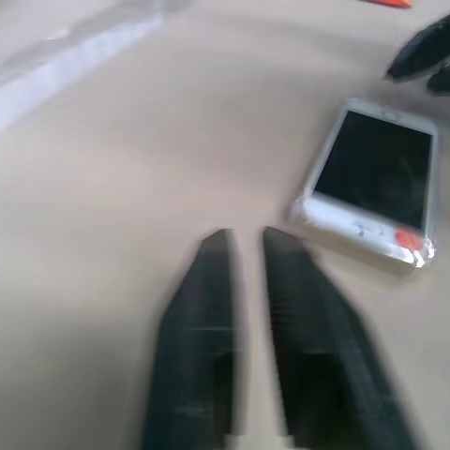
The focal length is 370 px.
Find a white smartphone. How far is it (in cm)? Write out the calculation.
Pixel: (369, 192)
Opposite edges: (320, 152), (437, 200)
Apparent size = sqrt((437 - 320)**2 + (200 - 152)**2) = 126 px
True size ~ 5.8 cm
Distance = focal length * true size / apparent size = 370 * 5.8 / 126 = 17.0 cm
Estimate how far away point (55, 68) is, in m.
0.239
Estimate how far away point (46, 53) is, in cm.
25.3
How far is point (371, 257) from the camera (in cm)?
14.9
